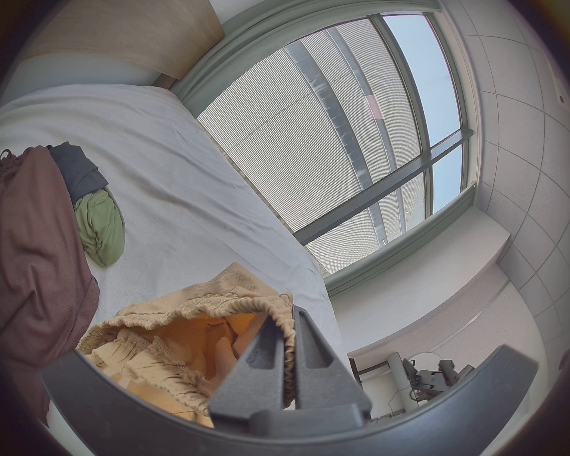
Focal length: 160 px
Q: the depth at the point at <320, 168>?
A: 1.243 m
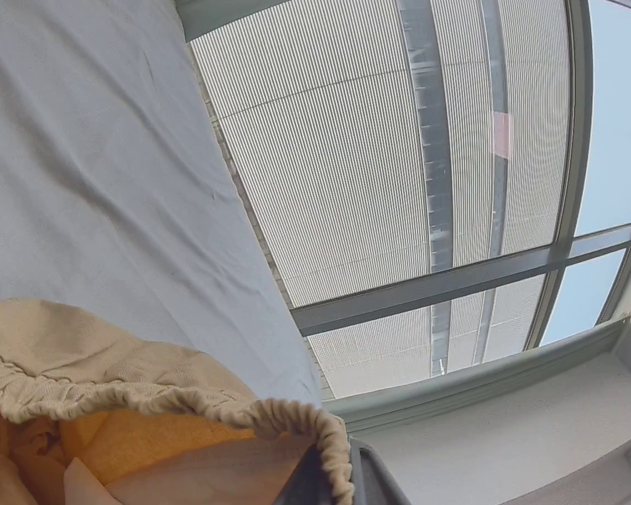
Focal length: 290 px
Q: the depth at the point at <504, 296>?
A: 1.527 m
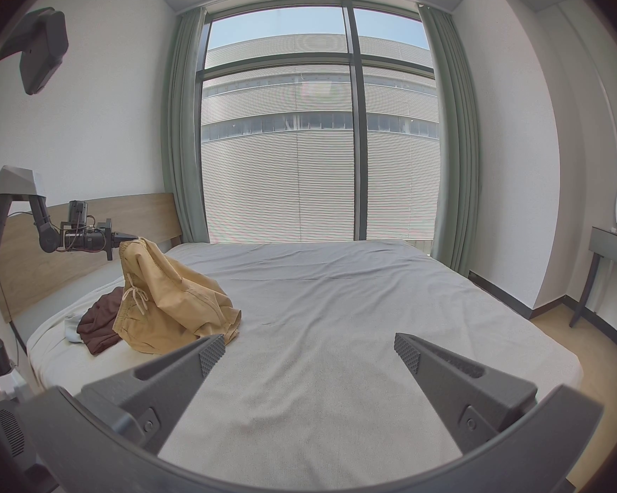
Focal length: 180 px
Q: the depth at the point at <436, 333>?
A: 0.428 m
